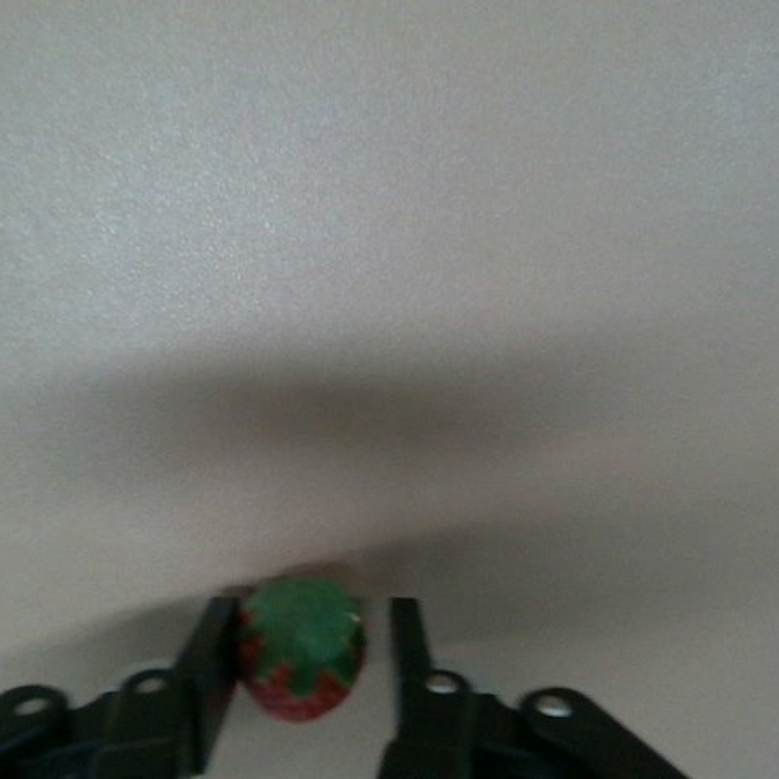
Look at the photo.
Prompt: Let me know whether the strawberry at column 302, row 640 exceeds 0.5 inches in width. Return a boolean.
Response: true

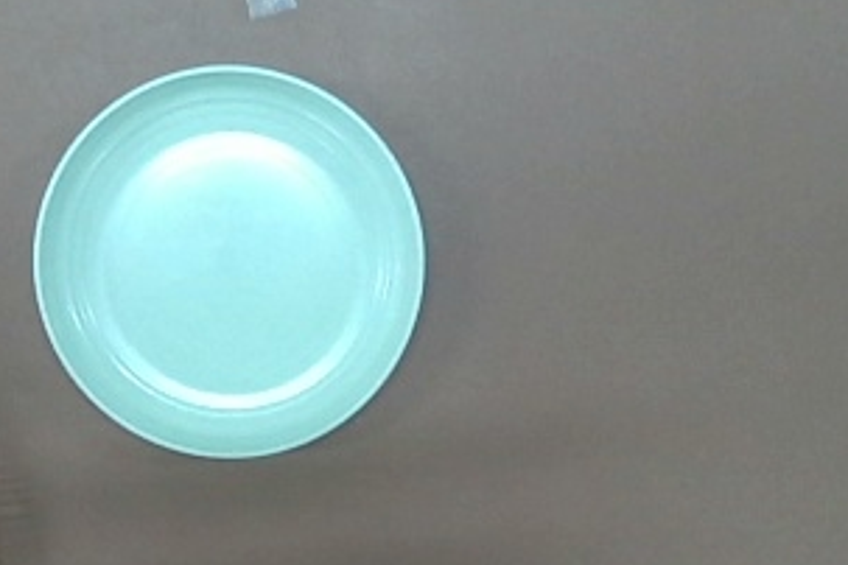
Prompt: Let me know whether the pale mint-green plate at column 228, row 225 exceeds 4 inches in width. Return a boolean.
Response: true

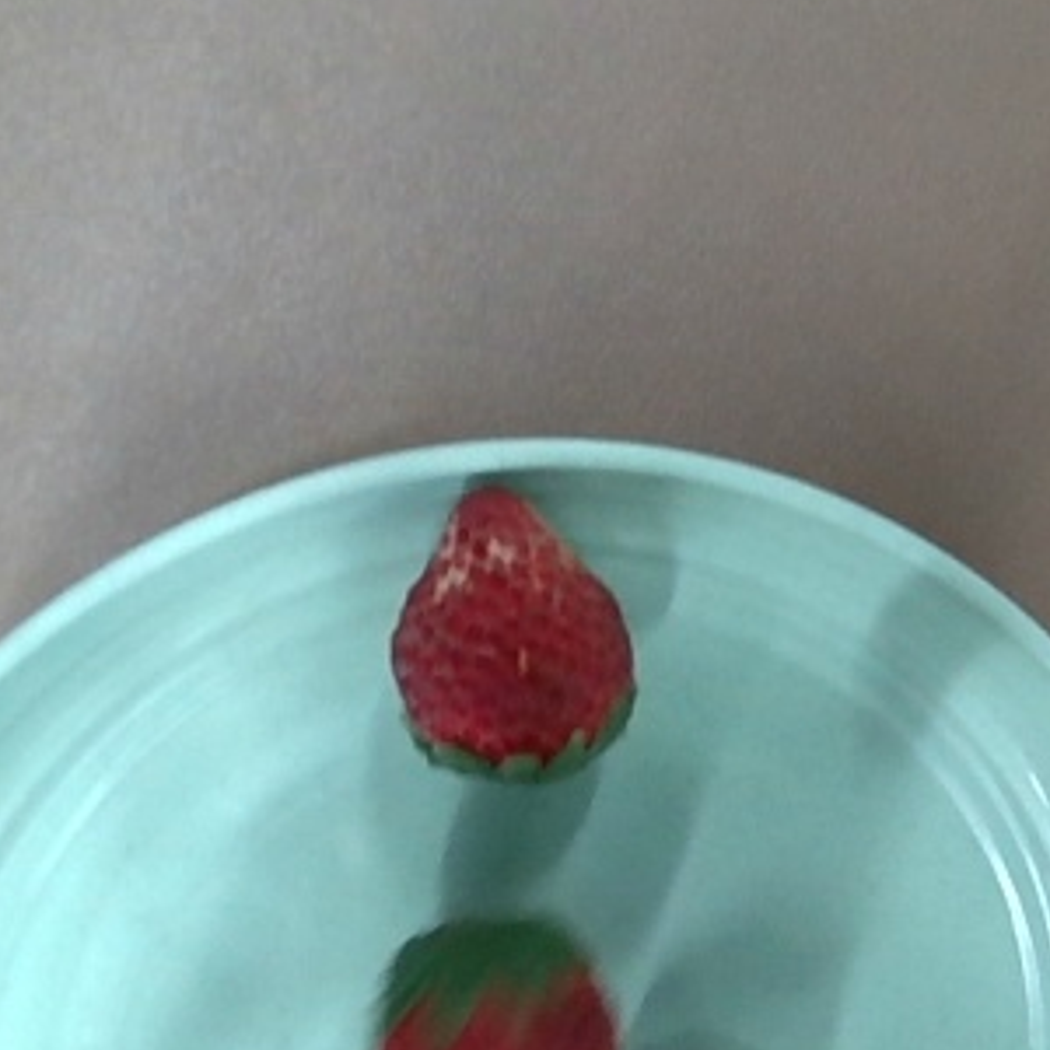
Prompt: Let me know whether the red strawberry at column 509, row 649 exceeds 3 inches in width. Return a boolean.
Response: false

